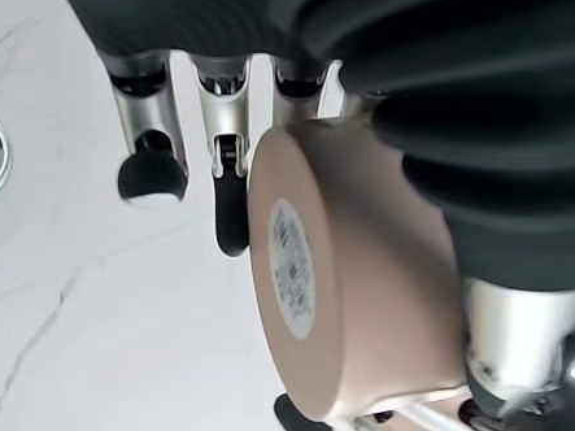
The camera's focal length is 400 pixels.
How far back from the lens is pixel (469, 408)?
14cm
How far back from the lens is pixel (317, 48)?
7cm
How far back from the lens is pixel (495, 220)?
7cm
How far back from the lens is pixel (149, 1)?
8cm
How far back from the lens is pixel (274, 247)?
12cm
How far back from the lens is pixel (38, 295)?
64cm
